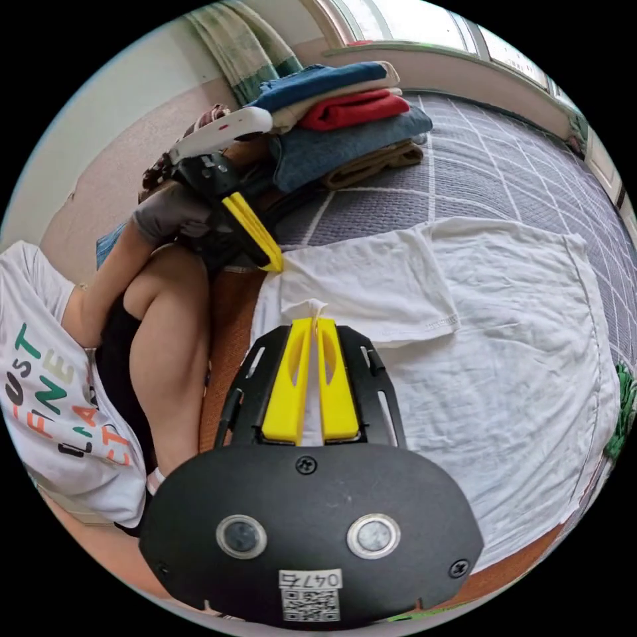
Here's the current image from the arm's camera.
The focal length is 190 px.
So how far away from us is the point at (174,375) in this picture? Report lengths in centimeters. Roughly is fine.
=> Somewhere near 28 cm.
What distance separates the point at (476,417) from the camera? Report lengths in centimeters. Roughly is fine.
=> That's 20 cm.
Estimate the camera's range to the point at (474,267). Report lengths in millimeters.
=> The depth is 258 mm.
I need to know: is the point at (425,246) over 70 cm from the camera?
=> No
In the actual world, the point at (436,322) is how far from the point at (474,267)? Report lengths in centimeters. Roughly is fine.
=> About 14 cm.
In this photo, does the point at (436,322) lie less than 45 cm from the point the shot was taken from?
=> Yes
